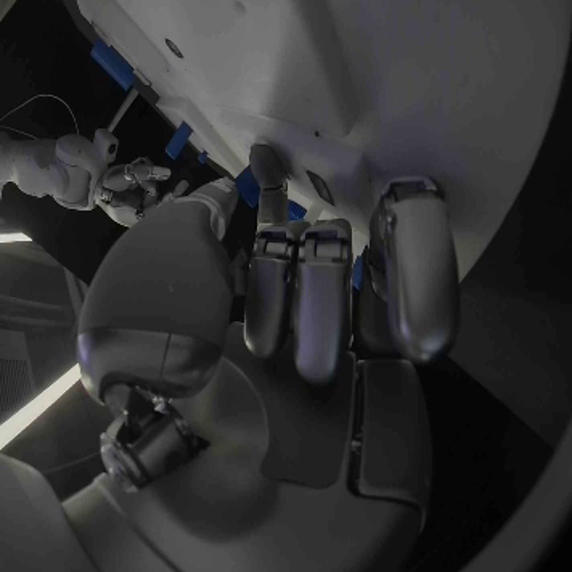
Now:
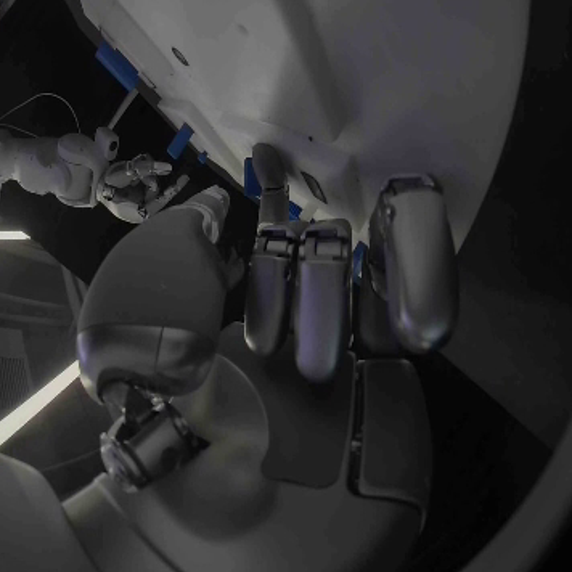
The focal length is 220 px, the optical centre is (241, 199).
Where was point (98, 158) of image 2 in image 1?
[97, 160]
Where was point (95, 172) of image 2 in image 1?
[93, 175]
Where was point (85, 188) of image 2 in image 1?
[83, 191]
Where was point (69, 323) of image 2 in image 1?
[72, 325]
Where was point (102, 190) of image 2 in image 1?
[100, 193]
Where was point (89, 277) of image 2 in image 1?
[89, 278]
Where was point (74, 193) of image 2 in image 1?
[72, 196]
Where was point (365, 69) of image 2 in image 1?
[383, 51]
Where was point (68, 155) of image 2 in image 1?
[66, 156]
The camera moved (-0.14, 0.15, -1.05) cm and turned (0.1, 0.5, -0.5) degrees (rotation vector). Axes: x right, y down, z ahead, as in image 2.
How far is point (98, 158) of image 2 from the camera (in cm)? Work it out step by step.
In image 1: (97, 160)
Lens distortion: too large to triangulate
Depth ~ 37.0 cm
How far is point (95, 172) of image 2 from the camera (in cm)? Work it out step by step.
In image 1: (93, 175)
Lens distortion: too large to triangulate
Depth ~ 37.0 cm
